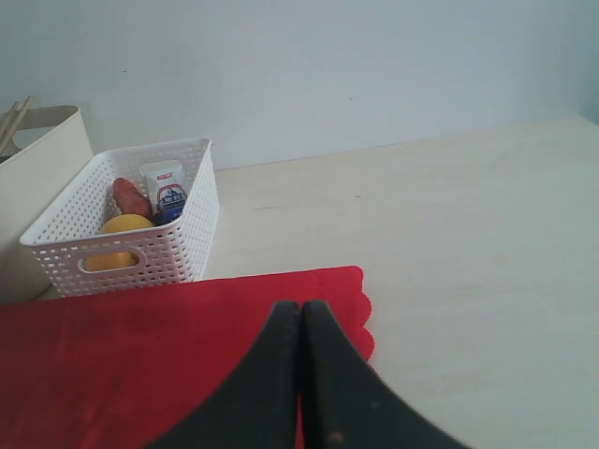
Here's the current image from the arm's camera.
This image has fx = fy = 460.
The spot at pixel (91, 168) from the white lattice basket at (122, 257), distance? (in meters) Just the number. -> 0.176
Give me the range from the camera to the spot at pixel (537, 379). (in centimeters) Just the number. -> 31.6
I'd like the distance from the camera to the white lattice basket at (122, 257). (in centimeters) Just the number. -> 42.0
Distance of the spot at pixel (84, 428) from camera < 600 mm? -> yes
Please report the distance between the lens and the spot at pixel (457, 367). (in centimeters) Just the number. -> 33.3
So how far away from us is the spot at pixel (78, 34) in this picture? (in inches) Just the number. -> 23.4
